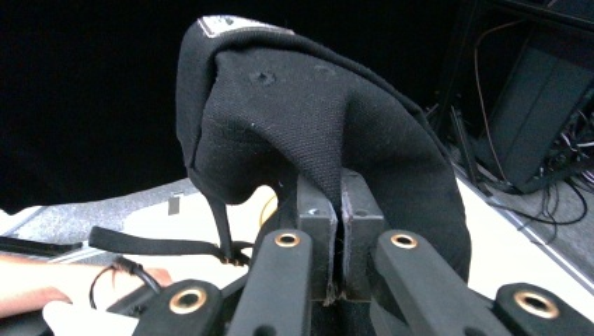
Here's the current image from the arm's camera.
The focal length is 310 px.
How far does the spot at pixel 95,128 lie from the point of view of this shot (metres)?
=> 1.052 m, roughly.
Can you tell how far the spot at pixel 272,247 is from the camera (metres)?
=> Somewhere near 0.068 m.
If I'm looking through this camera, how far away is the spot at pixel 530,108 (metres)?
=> Maybe 1.186 m.
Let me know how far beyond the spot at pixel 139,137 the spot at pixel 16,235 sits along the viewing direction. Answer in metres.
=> 0.179 m.
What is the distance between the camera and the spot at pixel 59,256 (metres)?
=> About 1.224 m.
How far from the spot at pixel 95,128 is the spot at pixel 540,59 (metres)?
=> Somewhere around 1.600 m.
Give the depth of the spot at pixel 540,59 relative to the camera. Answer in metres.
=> Approximately 1.094 m.
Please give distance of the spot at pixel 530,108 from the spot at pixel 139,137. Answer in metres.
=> Straight line: 1.511 m.
